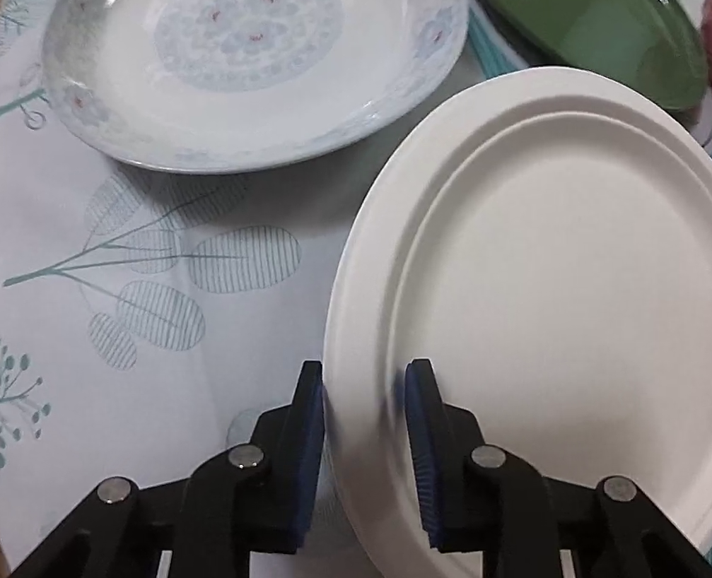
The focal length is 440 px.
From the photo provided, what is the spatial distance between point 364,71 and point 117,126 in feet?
0.289

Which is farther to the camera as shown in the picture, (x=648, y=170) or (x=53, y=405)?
(x=648, y=170)

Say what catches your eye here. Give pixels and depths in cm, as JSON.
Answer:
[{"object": "blue-patterned ceramic plate", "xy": [257, 26], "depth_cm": 13.9}, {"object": "worktop", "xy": [149, 281], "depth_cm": 12.0}, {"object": "large white moulded-fibre plate", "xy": [566, 296], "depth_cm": 12.5}]

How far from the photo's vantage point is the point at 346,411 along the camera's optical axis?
0.339 feet

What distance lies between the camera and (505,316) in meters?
0.123

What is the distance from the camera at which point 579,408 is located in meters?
0.120

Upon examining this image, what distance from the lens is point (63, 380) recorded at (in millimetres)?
111

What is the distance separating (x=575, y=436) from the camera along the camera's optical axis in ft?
0.390

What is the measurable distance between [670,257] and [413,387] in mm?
111

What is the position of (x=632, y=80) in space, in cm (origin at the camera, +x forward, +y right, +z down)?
(15.5, 12.9, -9.5)

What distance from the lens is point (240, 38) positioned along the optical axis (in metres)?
0.138

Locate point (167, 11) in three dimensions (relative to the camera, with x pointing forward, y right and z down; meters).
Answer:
(0.137, -0.076, -0.110)

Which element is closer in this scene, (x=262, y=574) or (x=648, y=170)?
(x=262, y=574)

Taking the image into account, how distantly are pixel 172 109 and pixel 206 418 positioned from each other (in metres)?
0.101

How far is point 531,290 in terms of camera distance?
0.408 feet

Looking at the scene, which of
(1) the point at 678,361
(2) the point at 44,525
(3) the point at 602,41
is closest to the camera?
(2) the point at 44,525

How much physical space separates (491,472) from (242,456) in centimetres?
4.5

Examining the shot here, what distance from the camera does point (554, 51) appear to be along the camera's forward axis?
0.475 feet
